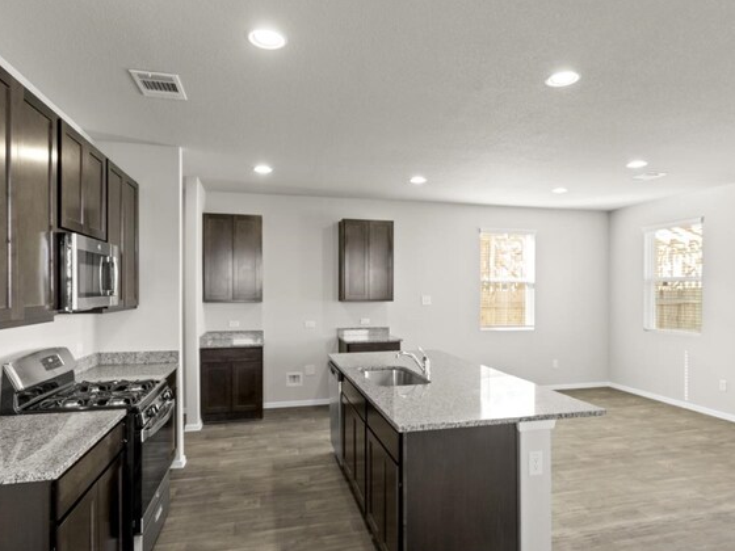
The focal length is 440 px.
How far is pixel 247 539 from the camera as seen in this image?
264 cm

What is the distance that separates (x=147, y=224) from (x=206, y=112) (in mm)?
1207

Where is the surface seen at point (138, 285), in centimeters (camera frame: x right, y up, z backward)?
(-186, -8, -353)

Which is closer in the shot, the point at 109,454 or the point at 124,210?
the point at 109,454

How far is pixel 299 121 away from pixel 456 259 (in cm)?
370

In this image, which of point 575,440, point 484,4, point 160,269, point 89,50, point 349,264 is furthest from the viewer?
point 349,264

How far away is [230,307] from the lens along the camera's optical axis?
541 centimetres

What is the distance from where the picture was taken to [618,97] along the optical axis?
8.99 feet

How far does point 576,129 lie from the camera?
3.29 m

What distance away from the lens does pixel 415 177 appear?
4791mm

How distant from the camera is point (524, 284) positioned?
6595 millimetres

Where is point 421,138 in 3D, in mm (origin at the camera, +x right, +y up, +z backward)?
(431, 1091, -3498)

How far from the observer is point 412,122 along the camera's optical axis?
10.4 ft

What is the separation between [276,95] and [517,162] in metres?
2.48

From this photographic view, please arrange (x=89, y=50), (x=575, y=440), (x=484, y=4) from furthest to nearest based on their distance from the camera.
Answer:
(x=575, y=440)
(x=89, y=50)
(x=484, y=4)

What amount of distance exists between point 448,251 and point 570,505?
3.72 metres

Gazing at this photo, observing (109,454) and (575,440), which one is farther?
(575,440)

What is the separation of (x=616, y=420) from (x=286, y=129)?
471 cm

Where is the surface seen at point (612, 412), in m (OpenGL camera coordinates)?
(2.95, -1.66, -5.35)

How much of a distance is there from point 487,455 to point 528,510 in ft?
1.19

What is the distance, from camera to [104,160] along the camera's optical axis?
2819 mm

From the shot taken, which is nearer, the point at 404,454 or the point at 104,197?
the point at 404,454

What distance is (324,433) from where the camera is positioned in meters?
4.54
